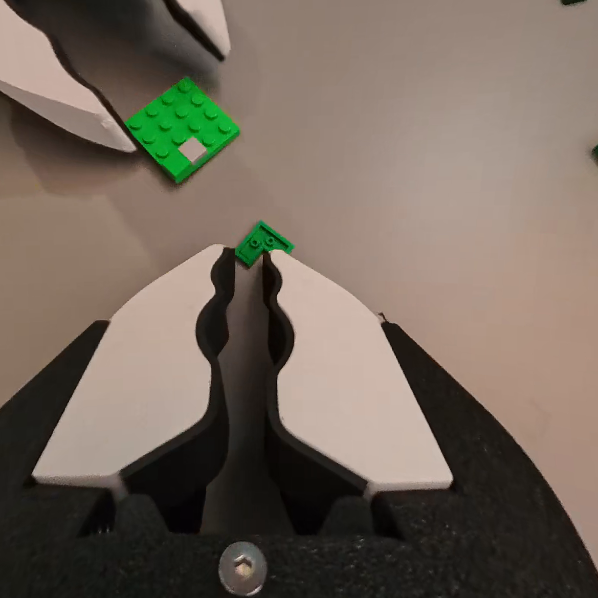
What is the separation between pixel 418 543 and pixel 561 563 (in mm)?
18

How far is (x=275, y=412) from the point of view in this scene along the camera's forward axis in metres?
0.074

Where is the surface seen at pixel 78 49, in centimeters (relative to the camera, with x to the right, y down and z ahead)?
(-9.6, -10.8, 16.3)

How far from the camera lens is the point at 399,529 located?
0.061 meters

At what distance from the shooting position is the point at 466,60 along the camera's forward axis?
160 mm

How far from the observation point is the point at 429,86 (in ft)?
0.520

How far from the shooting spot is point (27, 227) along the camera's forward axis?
15.2 centimetres

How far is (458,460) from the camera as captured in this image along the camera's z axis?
2.79 inches

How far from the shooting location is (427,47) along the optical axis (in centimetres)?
16.1

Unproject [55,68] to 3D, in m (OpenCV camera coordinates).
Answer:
(-0.079, -0.074, 0.120)

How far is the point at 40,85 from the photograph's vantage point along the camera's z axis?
0.395ft

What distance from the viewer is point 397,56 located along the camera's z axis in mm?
161

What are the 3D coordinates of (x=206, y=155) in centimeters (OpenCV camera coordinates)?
(-3.6, -5.5, 15.1)

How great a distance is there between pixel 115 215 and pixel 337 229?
0.281 feet
